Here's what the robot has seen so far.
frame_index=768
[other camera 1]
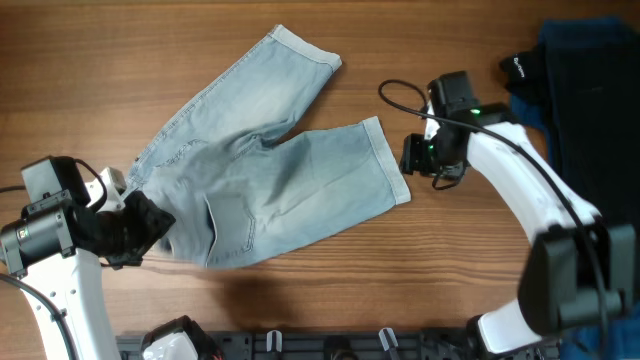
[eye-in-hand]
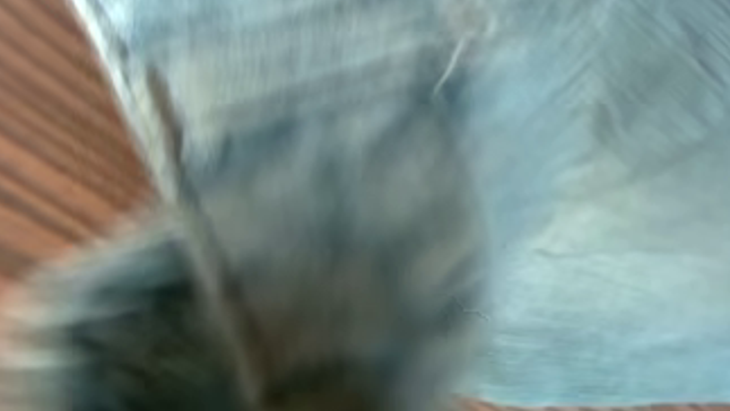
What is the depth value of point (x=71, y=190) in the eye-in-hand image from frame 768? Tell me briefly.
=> Looks like 23.9 cm.
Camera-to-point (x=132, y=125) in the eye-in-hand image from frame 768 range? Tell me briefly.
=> Estimated at 23.7 cm.
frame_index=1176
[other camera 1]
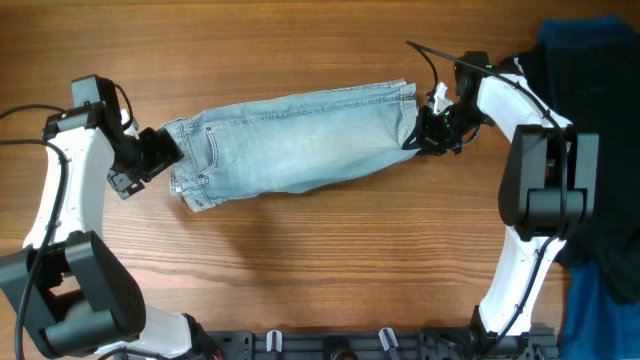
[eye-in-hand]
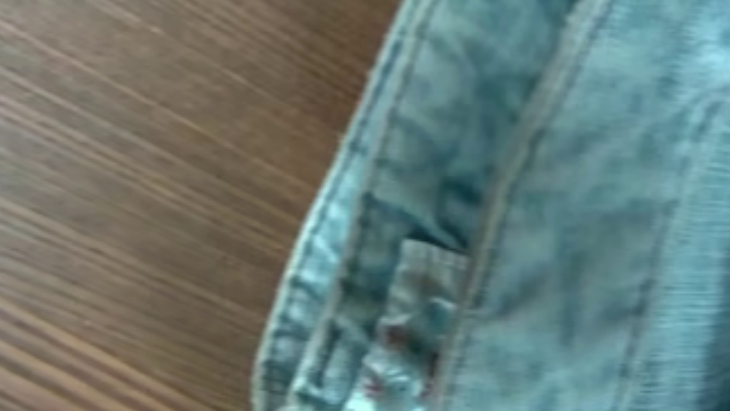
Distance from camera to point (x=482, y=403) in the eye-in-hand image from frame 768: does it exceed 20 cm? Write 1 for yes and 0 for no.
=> 1
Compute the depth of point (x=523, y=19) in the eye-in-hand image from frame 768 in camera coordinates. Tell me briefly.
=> That's 28.4 cm.
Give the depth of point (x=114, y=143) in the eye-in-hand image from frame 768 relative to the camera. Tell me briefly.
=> Around 24.0 cm.
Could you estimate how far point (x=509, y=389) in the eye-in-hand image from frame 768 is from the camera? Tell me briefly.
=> 34.4 cm, roughly.
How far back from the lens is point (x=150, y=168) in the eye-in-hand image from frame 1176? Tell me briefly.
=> It's 16.8 cm away.
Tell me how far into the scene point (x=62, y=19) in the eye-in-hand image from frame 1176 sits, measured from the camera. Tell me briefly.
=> I'd say 15.4 cm.
